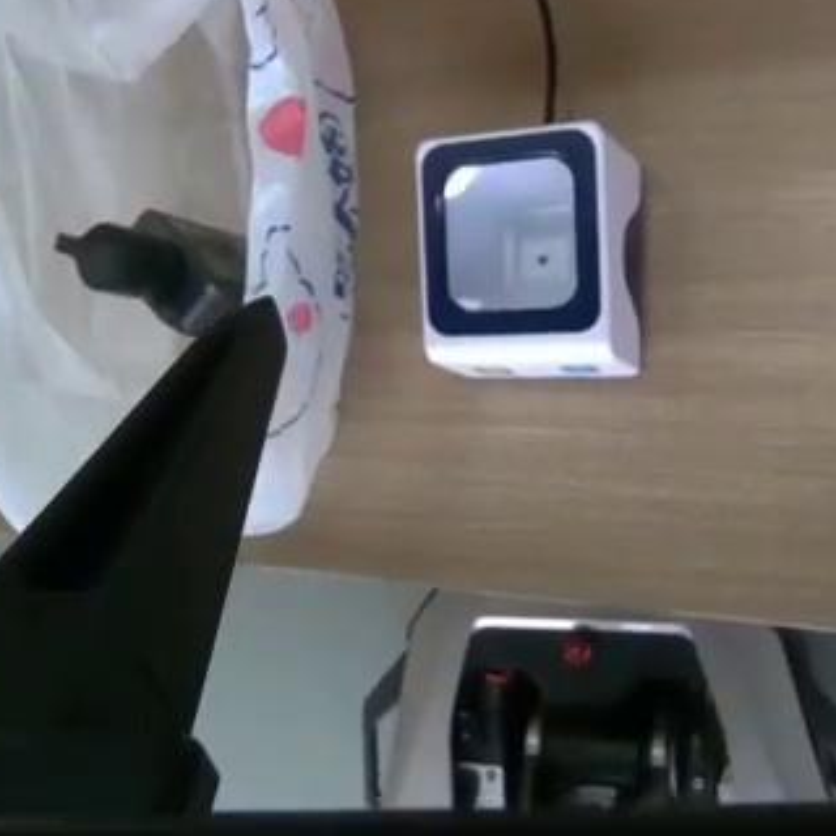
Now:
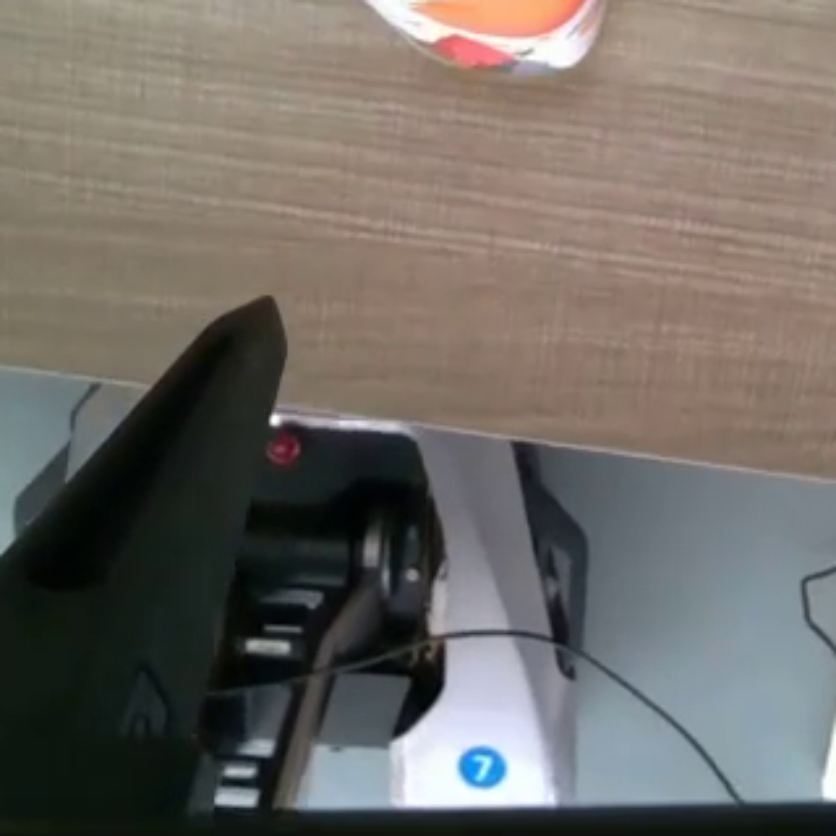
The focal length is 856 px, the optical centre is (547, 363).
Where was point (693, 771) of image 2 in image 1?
out of view
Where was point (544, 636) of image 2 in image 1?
out of view
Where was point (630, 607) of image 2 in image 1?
out of view
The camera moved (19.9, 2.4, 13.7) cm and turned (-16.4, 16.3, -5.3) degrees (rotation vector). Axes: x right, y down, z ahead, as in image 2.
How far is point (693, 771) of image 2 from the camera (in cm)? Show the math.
In image 1: out of view, so can't triangulate
Depth ≈ 112.5 cm
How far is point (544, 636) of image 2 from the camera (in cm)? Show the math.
In image 1: out of view, so can't triangulate
Depth ≈ 91.3 cm
